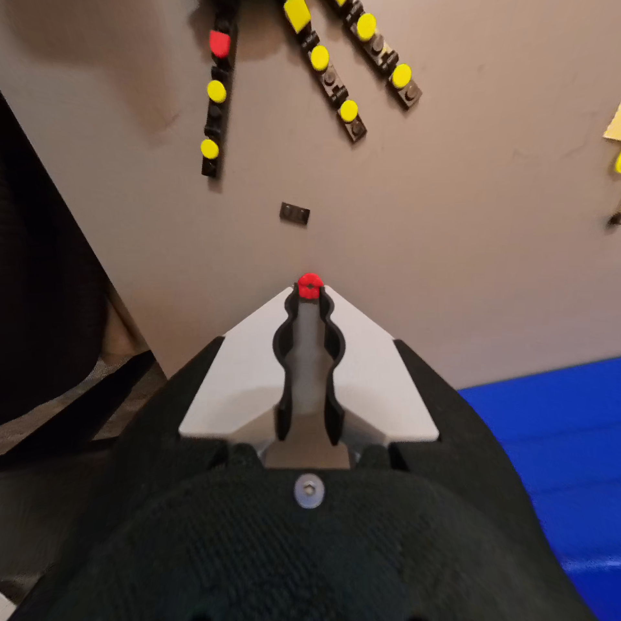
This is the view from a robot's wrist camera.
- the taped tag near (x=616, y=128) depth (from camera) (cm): 12.4
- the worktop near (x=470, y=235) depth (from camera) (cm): 14.6
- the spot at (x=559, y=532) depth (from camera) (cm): 9.1
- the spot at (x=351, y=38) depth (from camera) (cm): 11.9
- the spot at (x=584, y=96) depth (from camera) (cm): 12.2
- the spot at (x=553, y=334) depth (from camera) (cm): 16.2
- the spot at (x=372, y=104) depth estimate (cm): 12.7
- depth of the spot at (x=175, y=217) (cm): 15.0
